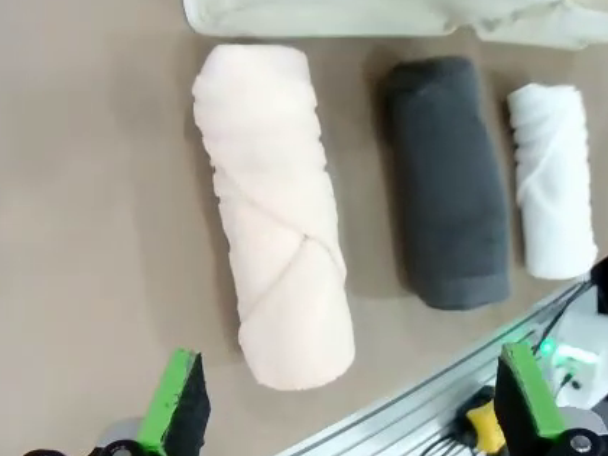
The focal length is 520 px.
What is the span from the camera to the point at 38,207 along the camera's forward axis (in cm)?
28.2

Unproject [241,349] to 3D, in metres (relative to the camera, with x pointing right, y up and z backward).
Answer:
(-0.041, -0.079, -0.332)

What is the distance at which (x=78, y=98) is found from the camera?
0.960 ft

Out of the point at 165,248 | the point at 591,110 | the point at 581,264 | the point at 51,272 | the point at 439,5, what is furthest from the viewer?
the point at 591,110

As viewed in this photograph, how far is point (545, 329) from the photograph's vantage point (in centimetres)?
86.4

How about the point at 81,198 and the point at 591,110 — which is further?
the point at 591,110

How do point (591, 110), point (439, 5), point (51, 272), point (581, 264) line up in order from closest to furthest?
point (51, 272) → point (439, 5) → point (581, 264) → point (591, 110)

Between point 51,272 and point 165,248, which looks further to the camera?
point 165,248

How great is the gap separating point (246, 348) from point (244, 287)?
41mm

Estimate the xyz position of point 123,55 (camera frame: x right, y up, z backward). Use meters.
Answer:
(-0.116, 0.108, -0.307)

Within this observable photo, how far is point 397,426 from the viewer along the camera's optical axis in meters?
0.66

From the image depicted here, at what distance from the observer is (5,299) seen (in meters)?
0.27

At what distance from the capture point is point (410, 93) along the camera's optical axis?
387mm

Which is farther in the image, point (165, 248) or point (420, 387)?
point (420, 387)

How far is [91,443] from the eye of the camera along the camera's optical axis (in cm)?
30.0

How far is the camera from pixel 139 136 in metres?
0.32

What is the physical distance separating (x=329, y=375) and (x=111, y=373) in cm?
13.9

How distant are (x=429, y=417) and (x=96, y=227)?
1.843ft

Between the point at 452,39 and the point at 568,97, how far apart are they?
0.447 feet

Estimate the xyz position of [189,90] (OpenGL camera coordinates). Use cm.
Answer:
(-7.7, 9.1, -33.5)

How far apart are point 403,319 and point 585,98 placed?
1.479 ft

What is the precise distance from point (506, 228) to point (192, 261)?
0.802ft

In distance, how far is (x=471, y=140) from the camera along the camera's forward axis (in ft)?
1.26
